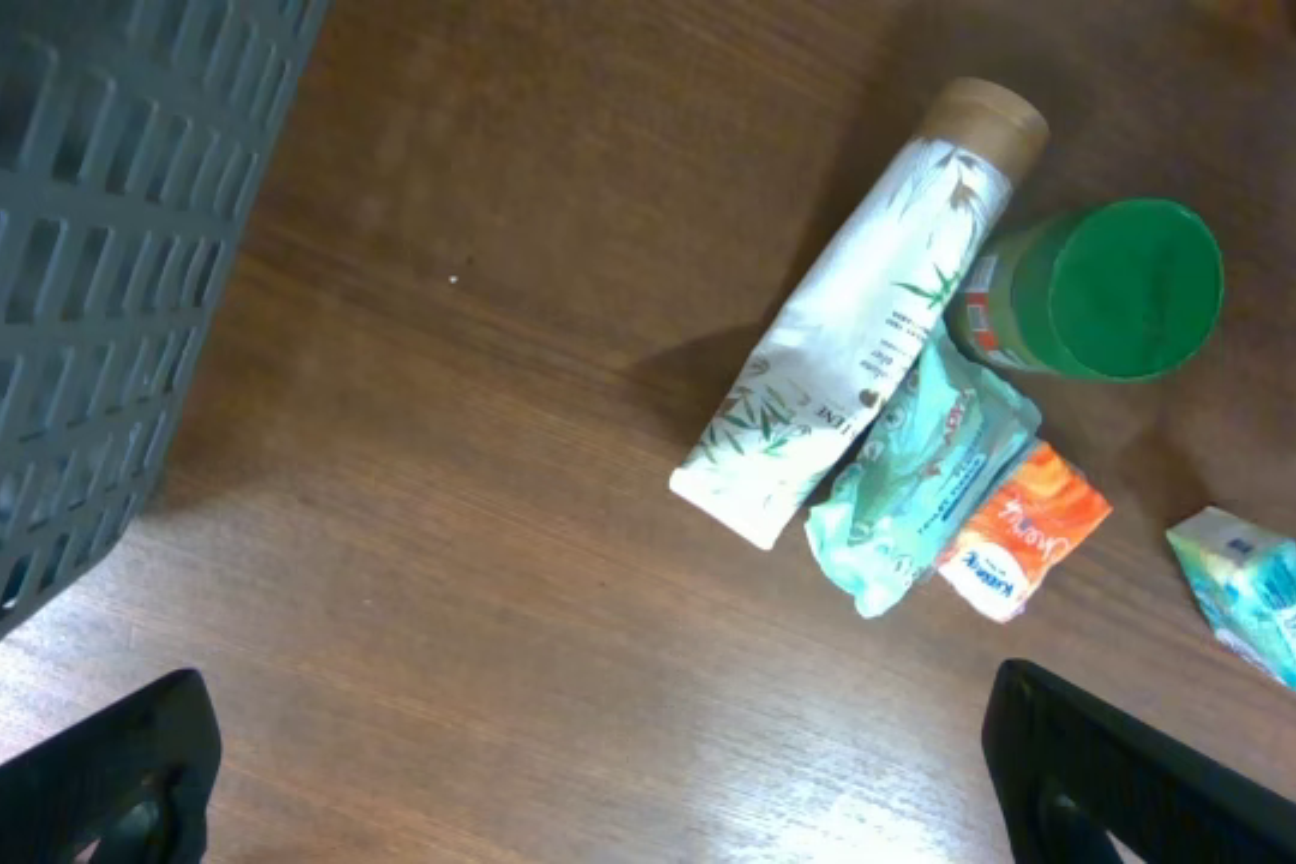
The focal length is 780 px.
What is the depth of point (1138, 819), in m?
0.069
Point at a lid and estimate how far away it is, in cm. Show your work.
Location: (1136, 298)
Edge pixels: (1136, 200), (1136, 378)
Span in pixels = 378 − 200 = 178 px
Physical span ≈ 6.4 cm
Depth = focal length × physical span ÷ span in pixels = 780 × 6.4 ÷ 178 = 28.0 cm
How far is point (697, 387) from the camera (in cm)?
36.5
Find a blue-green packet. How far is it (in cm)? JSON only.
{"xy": [1242, 562], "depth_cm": 33.6}
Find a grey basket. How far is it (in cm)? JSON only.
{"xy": [58, 128], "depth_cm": 17.1}
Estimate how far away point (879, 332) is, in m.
0.323
